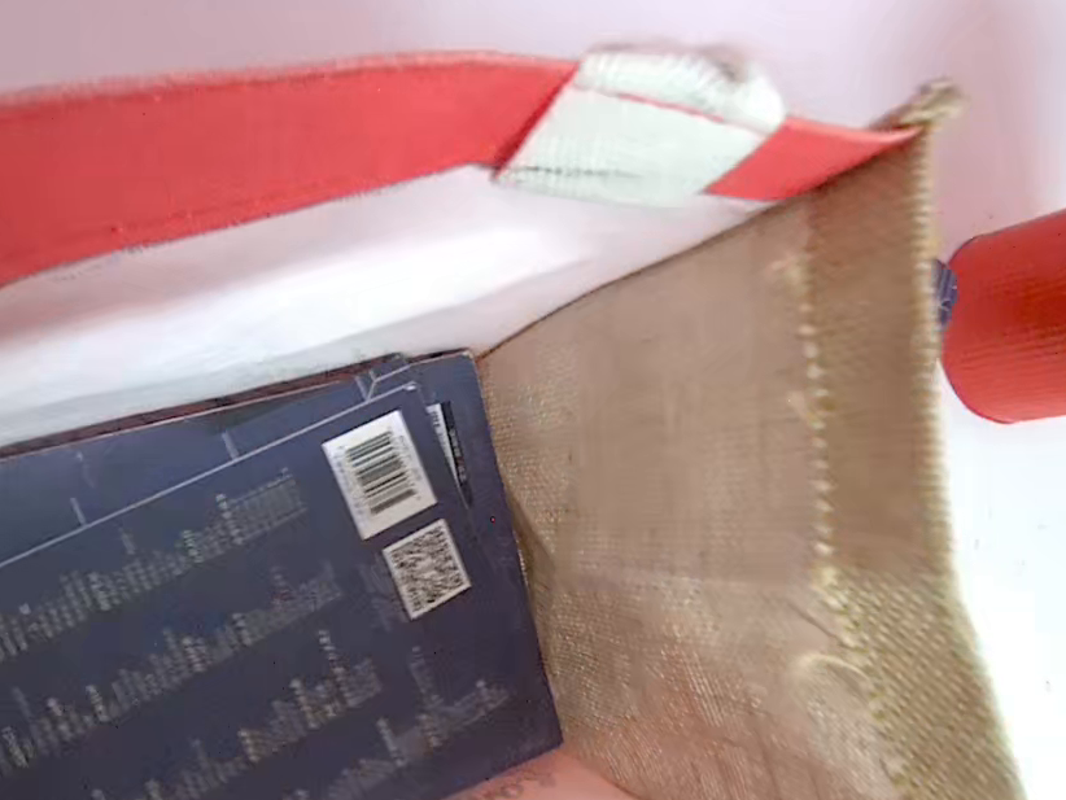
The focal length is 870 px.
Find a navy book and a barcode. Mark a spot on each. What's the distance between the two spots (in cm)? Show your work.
Navy book: at (189, 635), depth ≈ 28.6 cm
Barcode: at (371, 457), depth ≈ 30.5 cm
Gap in the image plane ≈ 8.0 cm
Depth gap = 30.5 − 28.6 = 1.9 cm
Total distance = √(gap in the image plane² + depth gap²) = √(8.0² + 1.9²) = 8.2 cm
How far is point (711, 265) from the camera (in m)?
0.21
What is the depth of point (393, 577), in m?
0.31
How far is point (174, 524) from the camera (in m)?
0.28
